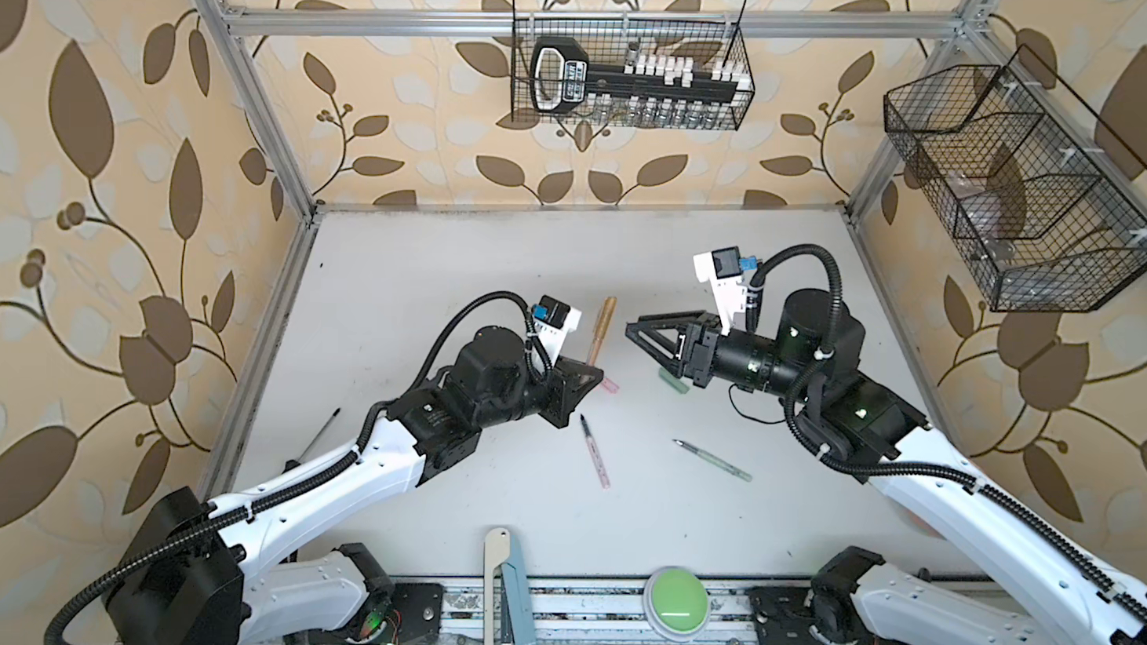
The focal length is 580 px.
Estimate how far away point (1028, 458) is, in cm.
82.9
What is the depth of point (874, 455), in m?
0.500
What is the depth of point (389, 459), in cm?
53.2
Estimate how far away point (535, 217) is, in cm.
122.0
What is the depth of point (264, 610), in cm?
49.8
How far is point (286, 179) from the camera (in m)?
1.188
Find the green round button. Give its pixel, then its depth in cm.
(675, 601), 77.4 cm
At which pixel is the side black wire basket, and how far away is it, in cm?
(972, 143), 88.0 cm
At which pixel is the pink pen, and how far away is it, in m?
(598, 463), 0.882 m
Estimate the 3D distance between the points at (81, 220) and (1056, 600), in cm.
99.7
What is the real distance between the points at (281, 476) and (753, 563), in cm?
64.2
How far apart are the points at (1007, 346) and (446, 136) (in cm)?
100.0
